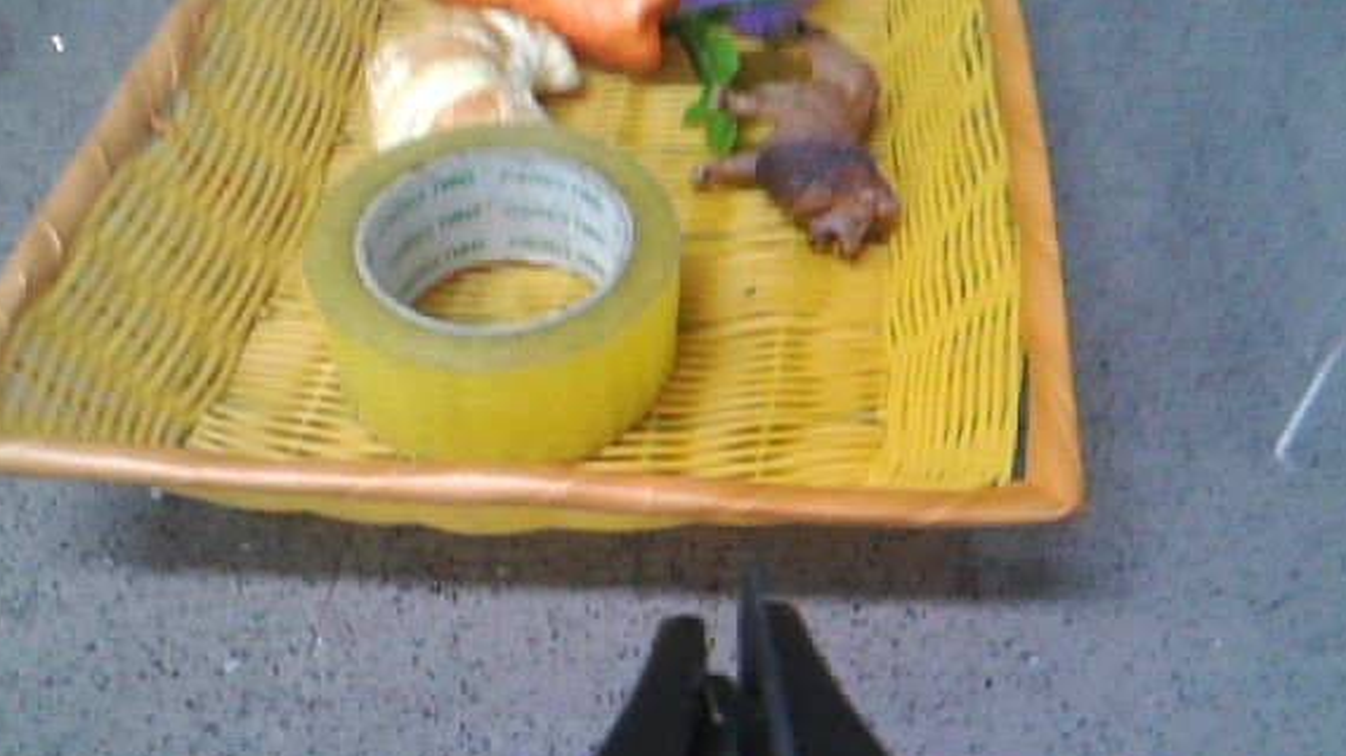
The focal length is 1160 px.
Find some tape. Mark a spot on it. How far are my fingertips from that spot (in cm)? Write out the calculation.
Where the fingertips would meet: at (739, 703), depth ≈ 11.7 cm
Tape: at (546, 388), depth ≈ 32.5 cm
Forward = object depth - fingertip depth = 32.5 - 11.7 = 20.8 cm
Right of the fingertips ≈ -4.9 cm
Down from the fingertips ≈ -3.1 cm
Total distance = sqrt(forward^2 + right^2 + down^2) = sqrt(20.8^2 + (-4.9)^2 + (-3.1)^2) = 21.6 cm
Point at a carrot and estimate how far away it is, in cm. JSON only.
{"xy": [605, 3], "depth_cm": 46.0}
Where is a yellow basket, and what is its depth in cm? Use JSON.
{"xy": [889, 388], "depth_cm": 37.7}
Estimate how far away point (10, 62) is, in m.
0.493
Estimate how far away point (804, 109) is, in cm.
42.5
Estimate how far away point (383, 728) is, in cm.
31.0
